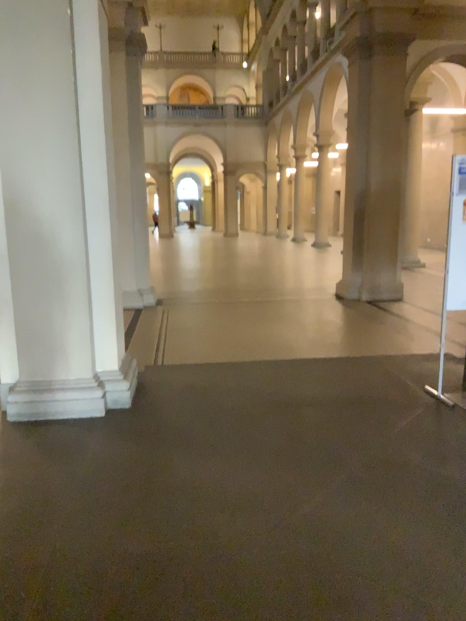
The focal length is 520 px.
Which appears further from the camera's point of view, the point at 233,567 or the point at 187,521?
the point at 187,521

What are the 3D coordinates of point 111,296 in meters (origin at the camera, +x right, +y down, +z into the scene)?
(-0.99, -0.06, 4.26)

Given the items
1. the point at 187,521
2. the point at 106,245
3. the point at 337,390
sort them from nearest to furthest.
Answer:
the point at 187,521
the point at 106,245
the point at 337,390

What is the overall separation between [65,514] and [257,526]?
3.25 feet

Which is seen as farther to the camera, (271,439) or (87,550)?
(271,439)

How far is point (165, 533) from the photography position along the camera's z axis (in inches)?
98.8

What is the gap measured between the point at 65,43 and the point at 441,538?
388 centimetres

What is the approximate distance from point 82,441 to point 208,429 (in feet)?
2.86

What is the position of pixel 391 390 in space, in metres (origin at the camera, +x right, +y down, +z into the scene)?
(1.36, 0.74, 4.43)

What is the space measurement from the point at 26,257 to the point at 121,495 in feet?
6.33

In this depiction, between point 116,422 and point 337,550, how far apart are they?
2.02 meters

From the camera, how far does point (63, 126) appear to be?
12.2 ft

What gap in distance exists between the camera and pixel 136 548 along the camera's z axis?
240cm

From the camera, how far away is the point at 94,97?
3.87 m

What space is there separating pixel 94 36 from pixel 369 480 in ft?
11.9

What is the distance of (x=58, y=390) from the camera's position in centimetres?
403

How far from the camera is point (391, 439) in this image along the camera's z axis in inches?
138

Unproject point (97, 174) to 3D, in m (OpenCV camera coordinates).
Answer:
(-1.02, -0.98, 3.91)

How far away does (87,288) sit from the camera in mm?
4023

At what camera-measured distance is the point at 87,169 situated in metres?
3.85

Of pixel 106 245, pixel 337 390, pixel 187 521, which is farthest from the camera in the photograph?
pixel 337 390

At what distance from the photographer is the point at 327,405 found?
13.6ft

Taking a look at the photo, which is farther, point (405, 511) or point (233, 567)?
point (405, 511)
